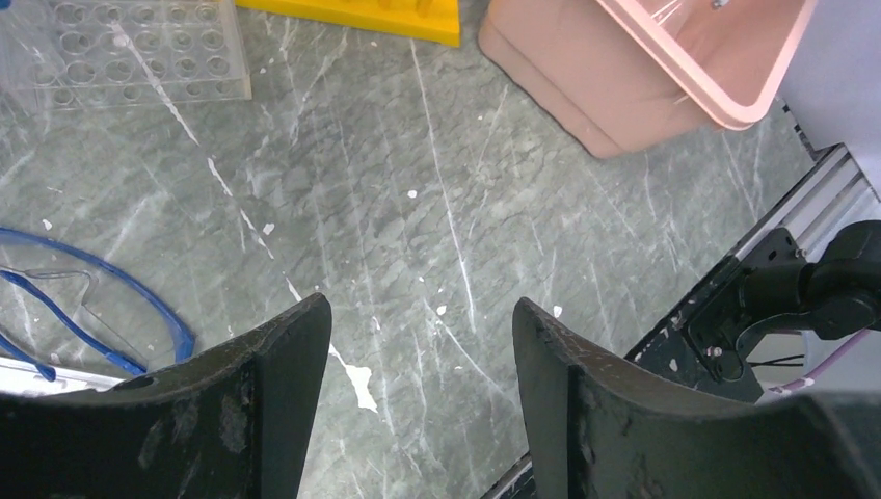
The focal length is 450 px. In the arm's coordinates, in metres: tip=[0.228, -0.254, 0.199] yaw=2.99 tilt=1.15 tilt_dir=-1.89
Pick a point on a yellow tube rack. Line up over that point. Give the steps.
Yellow tube rack: pixel (423, 20)
Where the gripper would land: (340, 331)
Gap right in the image ≈ 0.049 m
Gap up in the image ≈ 0.258 m
Image right, in the arm's axes = (cos(yaw), sin(yaw)) = (cos(2.99), sin(2.99)) = (-0.989, 0.151)
Image up, in the arm's axes = (-sin(yaw), cos(yaw)) = (-0.151, -0.989)
Move = gap right × image right + gap up × image up = 0.049 × (-0.989, 0.151) + 0.258 × (-0.151, -0.989) = (-0.087, -0.248) m
New position = tip + move = (0.228, -0.254) + (-0.087, -0.248) = (0.141, -0.502) m
Length of the move = √((-0.087)² + (-0.248)²) = 0.263 m
Lined up before the move (within 0.02 m)? 0.263 ≥ 0.02, so no
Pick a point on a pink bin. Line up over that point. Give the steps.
Pink bin: pixel (640, 70)
Where the gripper would land: (340, 331)
Gap right in the image ≈ 0.175 m
Gap up in the image ≈ 0.177 m
Image right, in the arm's axes = (cos(yaw), sin(yaw)) = (cos(2.99), sin(2.99)) = (-0.989, 0.151)
Image up, in the arm's axes = (-sin(yaw), cos(yaw)) = (-0.151, -0.989)
Move = gap right × image right + gap up × image up = 0.175 × (-0.989, 0.151) + 0.177 × (-0.151, -0.989) = (-0.200, -0.149) m
New position = tip + move = (0.228, -0.254) + (-0.200, -0.149) = (0.028, -0.403) m
Length of the move = √((-0.200)² + (-0.149)²) = 0.249 m
Lined up before the move (within 0.02 m)? 0.249 ≥ 0.02, so no
